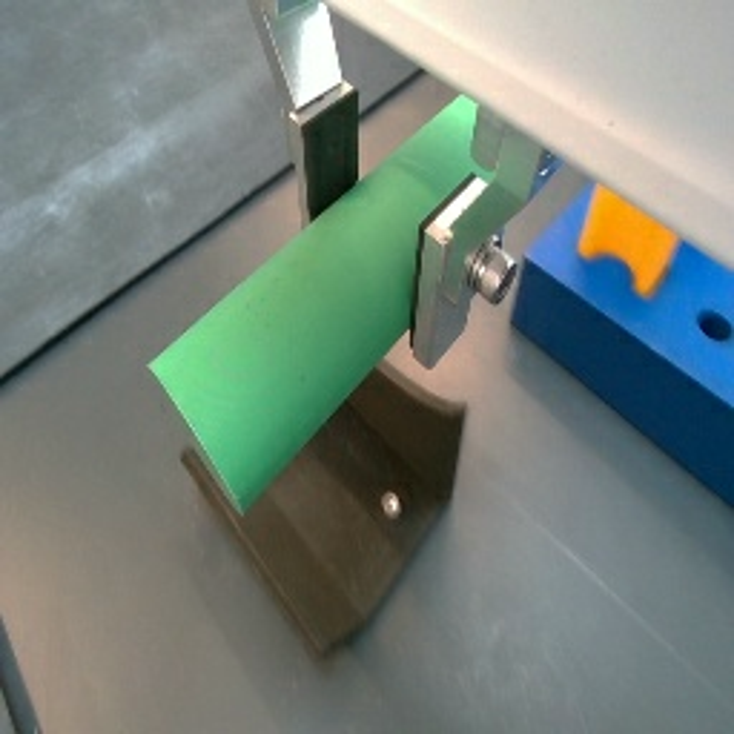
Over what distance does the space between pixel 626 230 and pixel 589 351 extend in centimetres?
6.0

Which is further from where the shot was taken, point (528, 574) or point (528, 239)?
point (528, 239)

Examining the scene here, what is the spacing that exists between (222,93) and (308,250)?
1.164ft

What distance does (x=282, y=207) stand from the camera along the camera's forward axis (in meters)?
0.423

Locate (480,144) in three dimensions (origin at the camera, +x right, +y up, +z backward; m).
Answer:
(0.032, 0.043, -0.116)

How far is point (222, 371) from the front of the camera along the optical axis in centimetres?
11.3

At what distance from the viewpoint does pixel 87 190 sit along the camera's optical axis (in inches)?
14.51

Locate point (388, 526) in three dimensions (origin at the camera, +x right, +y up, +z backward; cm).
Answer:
(1.7, -7.0, -26.1)

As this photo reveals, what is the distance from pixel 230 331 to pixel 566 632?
0.214 meters

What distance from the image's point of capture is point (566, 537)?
257 millimetres

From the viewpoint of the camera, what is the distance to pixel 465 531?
26.3 cm

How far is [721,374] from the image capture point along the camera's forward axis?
9.57 inches

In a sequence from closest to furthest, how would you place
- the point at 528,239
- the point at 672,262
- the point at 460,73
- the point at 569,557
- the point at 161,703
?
the point at 460,73
the point at 161,703
the point at 569,557
the point at 672,262
the point at 528,239

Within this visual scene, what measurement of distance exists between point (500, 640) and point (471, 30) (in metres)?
0.226

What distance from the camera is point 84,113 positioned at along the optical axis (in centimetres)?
37.1

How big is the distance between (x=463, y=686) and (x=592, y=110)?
22.0 centimetres

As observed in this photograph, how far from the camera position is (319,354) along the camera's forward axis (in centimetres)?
12.2

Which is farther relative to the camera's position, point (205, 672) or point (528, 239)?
point (528, 239)

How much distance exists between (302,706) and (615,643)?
0.533ft

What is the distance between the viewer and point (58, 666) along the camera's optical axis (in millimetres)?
242

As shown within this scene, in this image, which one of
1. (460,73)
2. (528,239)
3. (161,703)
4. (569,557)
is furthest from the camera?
(528,239)

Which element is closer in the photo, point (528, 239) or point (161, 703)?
point (161, 703)

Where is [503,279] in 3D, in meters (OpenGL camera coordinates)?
(0.037, 0.017, -0.116)
